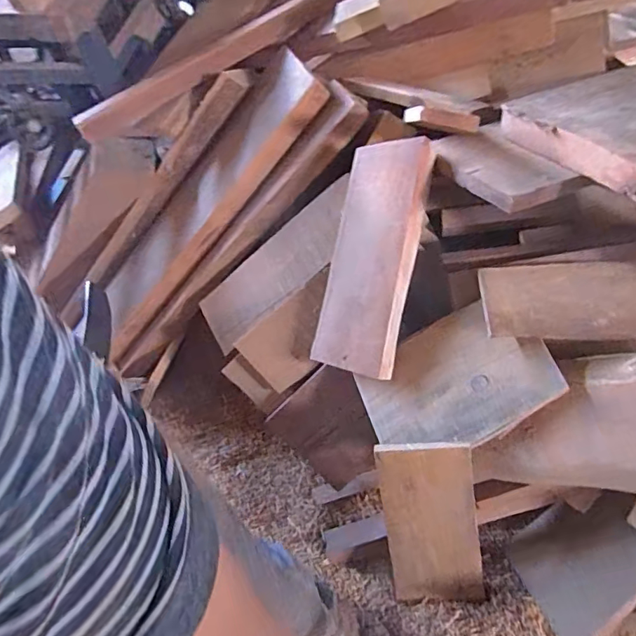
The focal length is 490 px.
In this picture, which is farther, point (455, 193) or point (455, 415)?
point (455, 193)

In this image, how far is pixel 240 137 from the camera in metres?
1.17

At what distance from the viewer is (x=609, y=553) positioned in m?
0.80

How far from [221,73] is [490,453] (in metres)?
0.97

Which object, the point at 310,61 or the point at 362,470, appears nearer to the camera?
the point at 362,470

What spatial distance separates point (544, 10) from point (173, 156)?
877mm

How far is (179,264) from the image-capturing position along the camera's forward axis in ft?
4.12

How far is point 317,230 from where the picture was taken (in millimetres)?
1036

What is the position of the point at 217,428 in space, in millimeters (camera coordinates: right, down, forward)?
(-253, 289, 1300)

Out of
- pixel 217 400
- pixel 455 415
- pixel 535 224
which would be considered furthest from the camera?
pixel 217 400

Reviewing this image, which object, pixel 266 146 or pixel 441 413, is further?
pixel 266 146

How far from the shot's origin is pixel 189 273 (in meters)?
1.23

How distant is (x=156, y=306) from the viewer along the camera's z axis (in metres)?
1.27

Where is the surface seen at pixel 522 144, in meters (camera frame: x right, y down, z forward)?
(0.381, -0.320, 0.871)

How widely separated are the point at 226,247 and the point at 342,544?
70.7cm

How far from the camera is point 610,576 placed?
2.538 ft

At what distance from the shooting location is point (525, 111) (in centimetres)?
86.6

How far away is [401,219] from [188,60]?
634 millimetres

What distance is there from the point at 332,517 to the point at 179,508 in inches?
38.74

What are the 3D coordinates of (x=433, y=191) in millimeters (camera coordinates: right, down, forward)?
(260, -279, 1066)

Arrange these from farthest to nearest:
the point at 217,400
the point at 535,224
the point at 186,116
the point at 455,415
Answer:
the point at 217,400
the point at 186,116
the point at 535,224
the point at 455,415

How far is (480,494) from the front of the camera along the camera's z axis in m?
0.86

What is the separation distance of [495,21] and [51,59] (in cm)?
106.5
